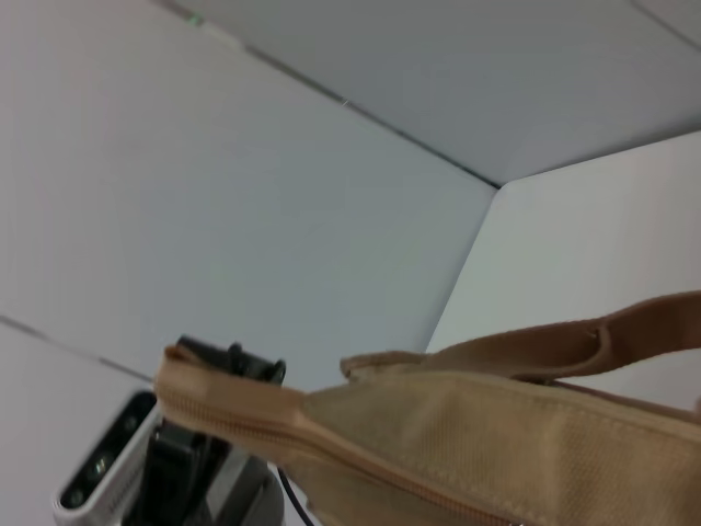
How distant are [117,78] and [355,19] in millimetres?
287

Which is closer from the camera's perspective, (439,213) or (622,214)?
(622,214)

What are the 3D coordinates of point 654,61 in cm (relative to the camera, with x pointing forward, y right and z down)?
(51.0, 22.6, -15.4)

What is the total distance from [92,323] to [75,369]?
5.3cm

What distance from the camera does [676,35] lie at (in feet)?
1.564

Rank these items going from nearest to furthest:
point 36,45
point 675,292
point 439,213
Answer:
point 675,292 < point 36,45 < point 439,213

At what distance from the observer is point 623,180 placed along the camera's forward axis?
62.1cm

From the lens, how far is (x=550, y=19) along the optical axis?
515 mm

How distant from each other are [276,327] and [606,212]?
392mm

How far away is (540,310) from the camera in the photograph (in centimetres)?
64.0

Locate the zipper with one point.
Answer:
[330, 449]

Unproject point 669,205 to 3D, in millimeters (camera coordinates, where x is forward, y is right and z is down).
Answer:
(544, 253, -48)

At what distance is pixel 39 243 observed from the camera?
72.3 centimetres

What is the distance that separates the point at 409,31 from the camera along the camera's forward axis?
0.611 m

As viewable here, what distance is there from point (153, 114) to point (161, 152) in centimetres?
4.3

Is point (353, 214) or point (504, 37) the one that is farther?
point (353, 214)

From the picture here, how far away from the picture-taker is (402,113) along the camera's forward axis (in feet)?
2.540

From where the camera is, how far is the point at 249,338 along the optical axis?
0.787 metres
